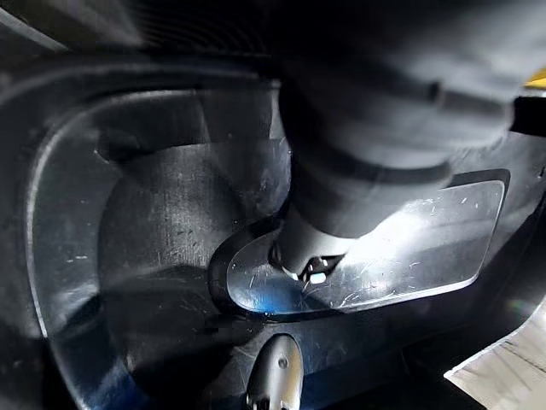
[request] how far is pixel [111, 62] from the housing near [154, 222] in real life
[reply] 5.4 cm
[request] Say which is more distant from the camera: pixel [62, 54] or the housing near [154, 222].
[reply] the housing near [154, 222]
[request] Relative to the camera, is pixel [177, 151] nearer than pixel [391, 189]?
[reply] no
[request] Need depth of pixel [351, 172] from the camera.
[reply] 6.1 cm
